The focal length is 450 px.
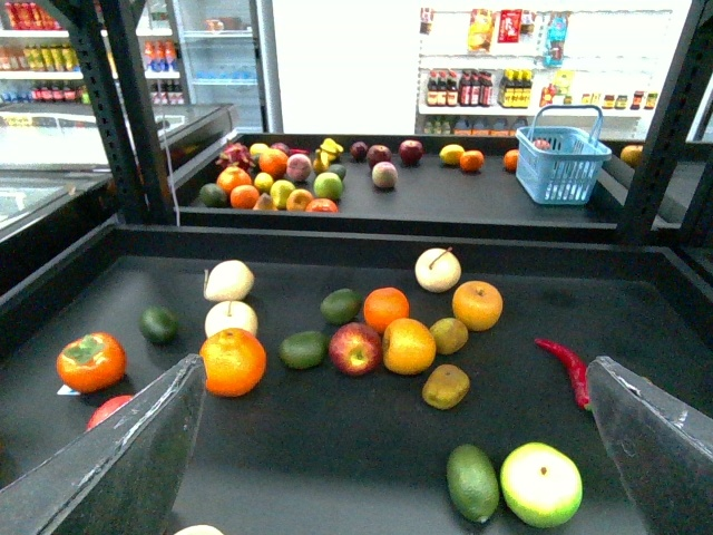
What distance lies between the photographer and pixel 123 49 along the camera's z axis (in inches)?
34.25

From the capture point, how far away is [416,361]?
668 millimetres

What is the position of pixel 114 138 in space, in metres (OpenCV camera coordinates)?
(-0.505, -0.280, 0.916)

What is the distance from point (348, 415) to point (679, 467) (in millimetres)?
583

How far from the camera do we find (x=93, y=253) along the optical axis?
956 millimetres

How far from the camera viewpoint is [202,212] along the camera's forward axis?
1.045m

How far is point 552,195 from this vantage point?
1.220 m

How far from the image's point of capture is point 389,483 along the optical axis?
0.538 m

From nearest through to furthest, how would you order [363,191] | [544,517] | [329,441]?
[544,517]
[329,441]
[363,191]

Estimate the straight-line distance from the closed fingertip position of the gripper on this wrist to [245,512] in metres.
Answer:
0.505

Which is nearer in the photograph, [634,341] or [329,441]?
[329,441]

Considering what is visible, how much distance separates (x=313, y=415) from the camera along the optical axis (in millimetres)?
630

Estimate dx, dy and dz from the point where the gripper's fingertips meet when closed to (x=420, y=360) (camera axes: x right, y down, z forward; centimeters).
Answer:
(8.9, 11.0, 56.9)

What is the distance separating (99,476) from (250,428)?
589 millimetres

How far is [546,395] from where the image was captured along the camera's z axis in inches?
25.53

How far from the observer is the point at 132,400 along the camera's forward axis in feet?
0.259

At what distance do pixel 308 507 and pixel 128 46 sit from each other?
89.3cm

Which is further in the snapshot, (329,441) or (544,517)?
(329,441)

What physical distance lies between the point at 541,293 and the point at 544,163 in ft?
1.503

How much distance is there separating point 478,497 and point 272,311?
0.508 metres

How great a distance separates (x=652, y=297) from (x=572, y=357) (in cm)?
30.5

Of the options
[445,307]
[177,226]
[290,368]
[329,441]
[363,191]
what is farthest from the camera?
[363,191]

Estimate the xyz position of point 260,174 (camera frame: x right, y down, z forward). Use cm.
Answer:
(-29.7, -30.4, 136.9)

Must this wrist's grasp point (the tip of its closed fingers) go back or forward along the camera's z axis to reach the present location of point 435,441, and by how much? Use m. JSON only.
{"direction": "forward", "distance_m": 0.485}

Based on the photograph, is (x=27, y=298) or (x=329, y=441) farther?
(x=27, y=298)

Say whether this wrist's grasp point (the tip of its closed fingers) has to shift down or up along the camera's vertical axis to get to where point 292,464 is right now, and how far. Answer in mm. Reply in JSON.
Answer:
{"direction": "down", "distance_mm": 222}

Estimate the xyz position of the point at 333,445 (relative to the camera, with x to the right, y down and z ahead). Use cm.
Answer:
(-3.0, 22.8, 58.6)
